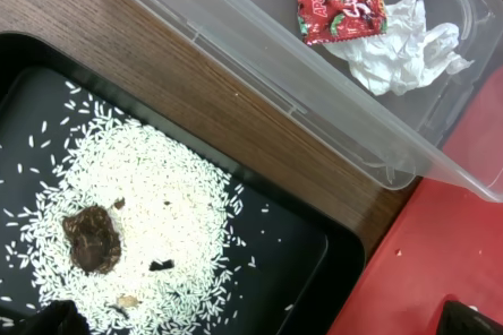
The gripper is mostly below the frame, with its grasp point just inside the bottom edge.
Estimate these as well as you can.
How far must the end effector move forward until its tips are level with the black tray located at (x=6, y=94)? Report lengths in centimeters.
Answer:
15.1 centimeters.
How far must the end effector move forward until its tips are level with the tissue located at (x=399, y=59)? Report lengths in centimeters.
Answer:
18.7 centimeters.
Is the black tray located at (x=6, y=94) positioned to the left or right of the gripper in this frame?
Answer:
Left.
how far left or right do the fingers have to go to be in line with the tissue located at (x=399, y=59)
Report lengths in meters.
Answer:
Right 0.092 meters.
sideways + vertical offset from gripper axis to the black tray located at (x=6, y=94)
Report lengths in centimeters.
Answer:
Left 15.3 centimeters, then up 2.8 centimeters.
